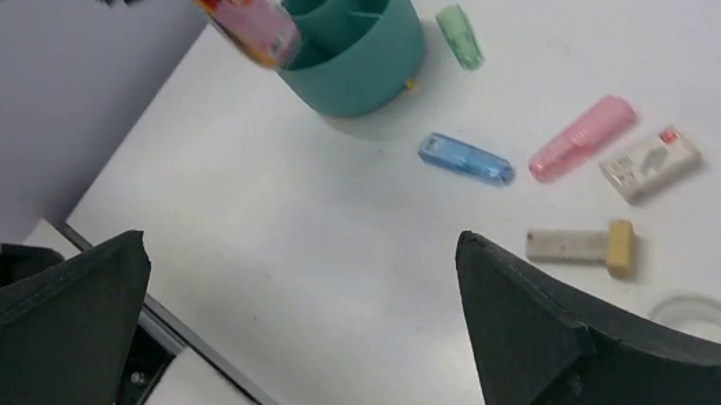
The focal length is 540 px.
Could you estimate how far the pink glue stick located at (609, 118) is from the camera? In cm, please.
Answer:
40.2 cm
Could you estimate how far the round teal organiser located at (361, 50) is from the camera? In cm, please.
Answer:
46.8 cm
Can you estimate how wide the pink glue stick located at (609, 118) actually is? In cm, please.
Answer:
2.7 cm
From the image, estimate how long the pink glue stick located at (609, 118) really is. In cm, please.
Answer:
8.4 cm
